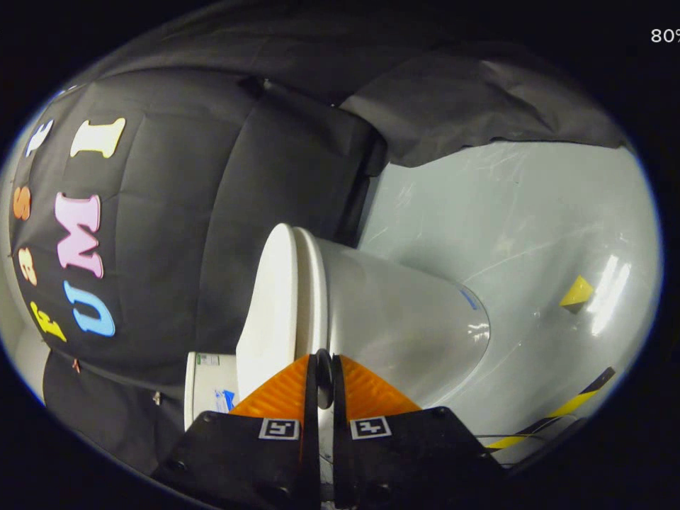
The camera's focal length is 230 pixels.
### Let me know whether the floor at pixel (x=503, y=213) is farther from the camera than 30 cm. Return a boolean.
True

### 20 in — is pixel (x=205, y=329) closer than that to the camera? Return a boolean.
False

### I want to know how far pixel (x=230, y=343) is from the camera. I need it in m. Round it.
0.96 m.

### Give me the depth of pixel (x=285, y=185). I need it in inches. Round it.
33 in.

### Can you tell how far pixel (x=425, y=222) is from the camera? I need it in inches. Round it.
26 in.

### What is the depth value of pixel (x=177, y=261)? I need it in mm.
718 mm.

